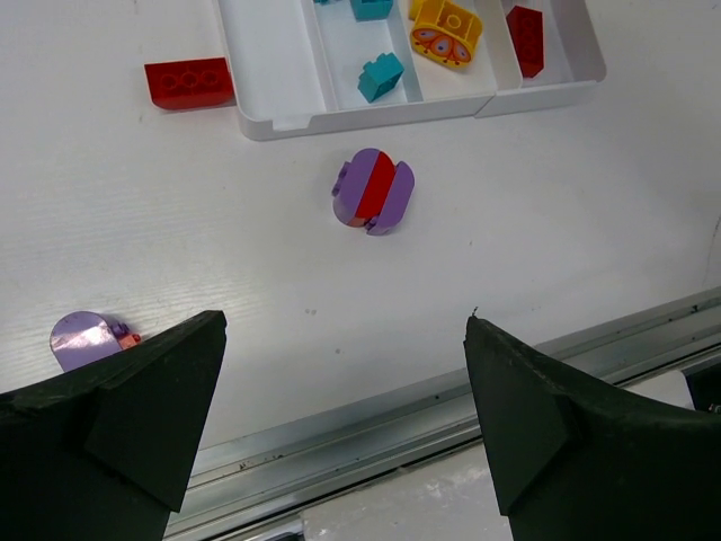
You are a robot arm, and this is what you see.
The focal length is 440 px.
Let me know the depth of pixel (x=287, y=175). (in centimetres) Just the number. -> 38.4
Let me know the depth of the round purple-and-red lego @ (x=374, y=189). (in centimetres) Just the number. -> 36.9
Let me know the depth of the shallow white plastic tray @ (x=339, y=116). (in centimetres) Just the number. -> 37.3
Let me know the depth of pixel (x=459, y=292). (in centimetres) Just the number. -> 41.0
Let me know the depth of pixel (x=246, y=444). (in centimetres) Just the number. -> 35.2
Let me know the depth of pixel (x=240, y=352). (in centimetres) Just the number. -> 35.6
